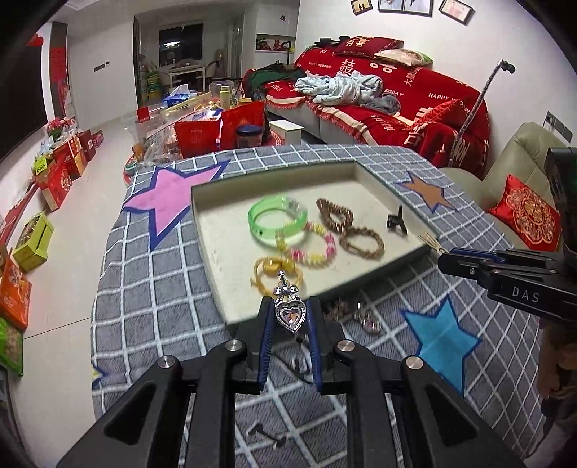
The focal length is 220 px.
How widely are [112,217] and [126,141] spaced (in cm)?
166.9

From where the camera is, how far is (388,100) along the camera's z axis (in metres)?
1.321

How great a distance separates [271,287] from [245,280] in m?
0.029

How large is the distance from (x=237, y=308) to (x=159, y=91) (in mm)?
6059

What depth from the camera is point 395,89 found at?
1332 millimetres

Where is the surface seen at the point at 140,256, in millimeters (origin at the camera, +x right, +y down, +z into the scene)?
(-191, 12, 234)

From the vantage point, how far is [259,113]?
0.741 meters

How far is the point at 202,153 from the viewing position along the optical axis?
0.667 meters

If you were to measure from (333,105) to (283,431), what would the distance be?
5.532 ft

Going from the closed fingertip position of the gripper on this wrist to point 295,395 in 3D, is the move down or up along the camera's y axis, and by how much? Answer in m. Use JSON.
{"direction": "down", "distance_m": 0.090}

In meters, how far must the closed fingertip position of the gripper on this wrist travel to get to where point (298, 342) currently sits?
0.080

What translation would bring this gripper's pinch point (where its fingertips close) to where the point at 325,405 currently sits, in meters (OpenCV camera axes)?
(0.029, 0.099, 0.021)

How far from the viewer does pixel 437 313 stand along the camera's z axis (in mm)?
216

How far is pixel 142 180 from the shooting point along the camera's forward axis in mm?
345

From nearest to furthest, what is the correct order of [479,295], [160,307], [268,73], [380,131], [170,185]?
[160,307] → [479,295] → [170,185] → [380,131] → [268,73]

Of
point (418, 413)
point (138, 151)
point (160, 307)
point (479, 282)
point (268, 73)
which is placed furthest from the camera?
point (268, 73)

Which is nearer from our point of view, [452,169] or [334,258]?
[334,258]

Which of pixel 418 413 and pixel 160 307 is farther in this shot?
pixel 160 307

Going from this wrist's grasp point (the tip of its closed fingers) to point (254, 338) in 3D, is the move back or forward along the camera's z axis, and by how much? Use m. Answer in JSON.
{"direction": "back", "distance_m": 0.049}

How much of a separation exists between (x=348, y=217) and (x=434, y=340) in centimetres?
18.6

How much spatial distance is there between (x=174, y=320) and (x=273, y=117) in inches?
100.20

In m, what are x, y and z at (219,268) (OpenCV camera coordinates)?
(-0.079, 0.024, 0.236)

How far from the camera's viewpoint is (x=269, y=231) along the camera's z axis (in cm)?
25.2

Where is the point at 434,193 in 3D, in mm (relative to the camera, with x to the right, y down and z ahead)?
(319, -119, 412)

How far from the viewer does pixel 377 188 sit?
1.152 feet

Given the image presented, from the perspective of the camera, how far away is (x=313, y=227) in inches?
11.06

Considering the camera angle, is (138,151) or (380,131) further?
(380,131)
